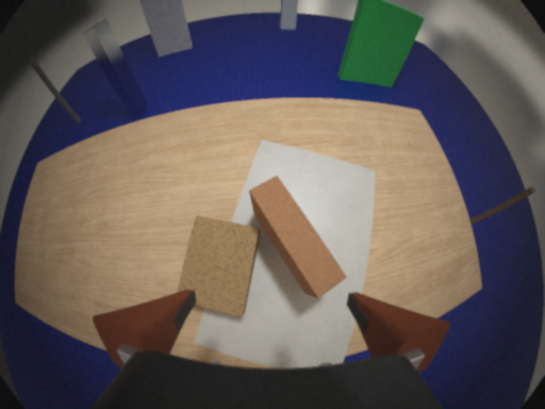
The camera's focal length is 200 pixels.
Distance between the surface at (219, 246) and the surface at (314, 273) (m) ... 0.155
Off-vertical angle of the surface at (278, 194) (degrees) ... 90
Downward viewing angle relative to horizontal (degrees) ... 69
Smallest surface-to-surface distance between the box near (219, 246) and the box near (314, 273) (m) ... 0.009
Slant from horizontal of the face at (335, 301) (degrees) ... 0
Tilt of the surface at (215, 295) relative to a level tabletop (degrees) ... 0
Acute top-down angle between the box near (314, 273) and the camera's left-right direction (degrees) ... 58
